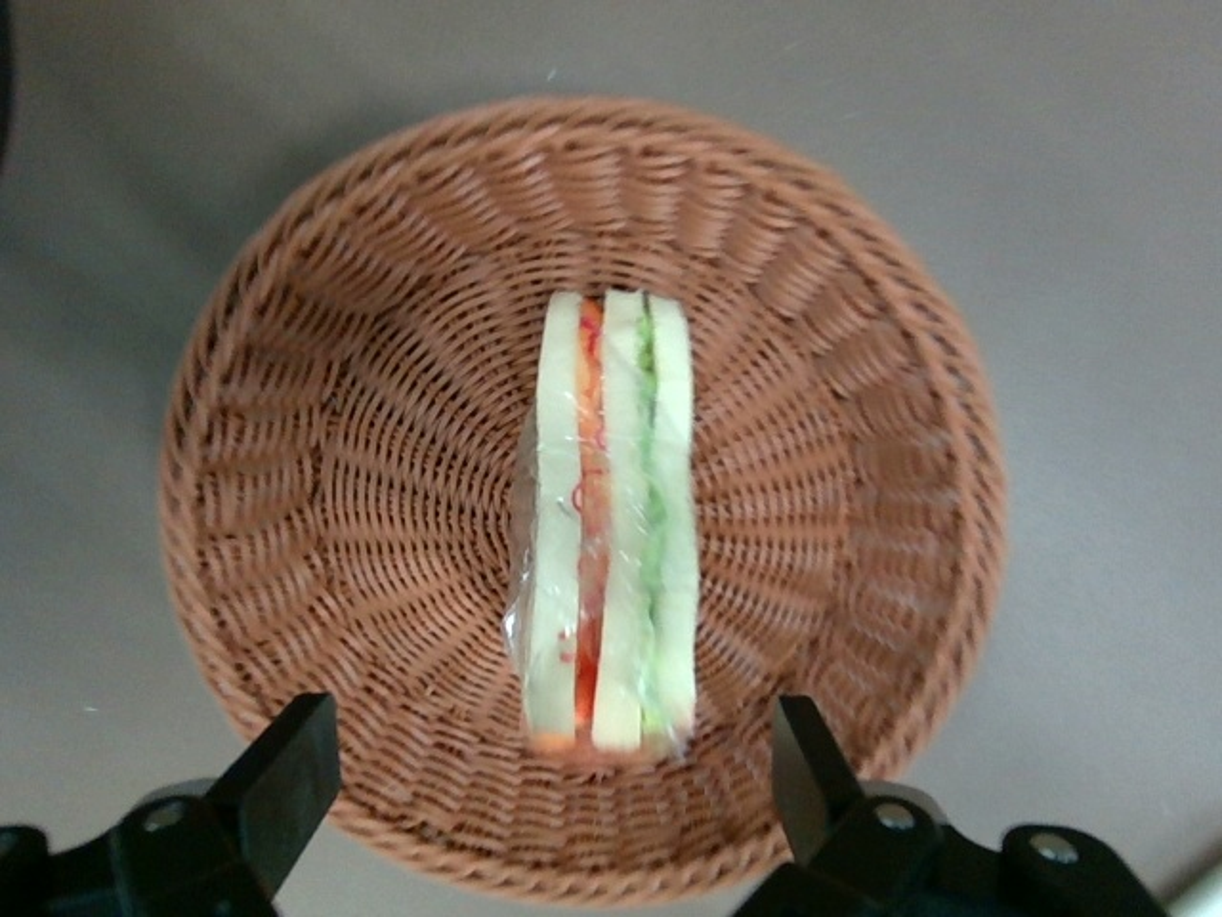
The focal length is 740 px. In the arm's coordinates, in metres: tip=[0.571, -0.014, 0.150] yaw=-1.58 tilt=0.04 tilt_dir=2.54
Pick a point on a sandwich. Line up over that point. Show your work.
Sandwich: pixel (606, 554)
Spot straight below the gripper: (580, 594)
Offset right in the picture ≈ 0.008 m
Offset up in the picture ≈ 0.011 m
Picture right, in the arm's axes = (cos(yaw), sin(yaw)) = (cos(-1.58), sin(-1.58)) = (-0.009, -1.000)
Picture up, in the arm's axes = (-sin(yaw), cos(yaw)) = (1.000, -0.009)
Move = offset right · picture right + offset up · picture up = 0.008 · (-0.009, -1.000) + 0.011 · (1.000, -0.009) = (0.011, -0.008) m
New position = tip + move = (0.571, -0.014) + (0.011, -0.008) = (0.582, -0.022) m
Distance to move = √(0.011² + (-0.008)²) = 0.014 m
Lined up before the move (within 0.02 m)? 0.014 < 0.02, so yes
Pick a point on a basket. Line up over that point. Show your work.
Basket: pixel (346, 478)
Spot straight below the gripper: (580, 594)
Offset right in the picture ≈ -0.098 m
Offset up in the picture ≈ 0.021 m
Picture right, in the arm's axes = (cos(yaw), sin(yaw)) = (cos(-1.58), sin(-1.58)) = (-0.009, -1.000)
Picture up, in the arm's axes = (-sin(yaw), cos(yaw)) = (1.000, -0.009)
Move = offset right · picture right + offset up · picture up = -0.098 · (-0.009, -1.000) + 0.021 · (1.000, -0.009) = (0.022, 0.098) m
New position = tip + move = (0.571, -0.014) + (0.022, 0.098) = (0.593, 0.084) m
Distance to move = √(0.022² + 0.098²) = 0.100 m
Lined up before the move (within 0.02 m)? 0.100 ≥ 0.02, so no
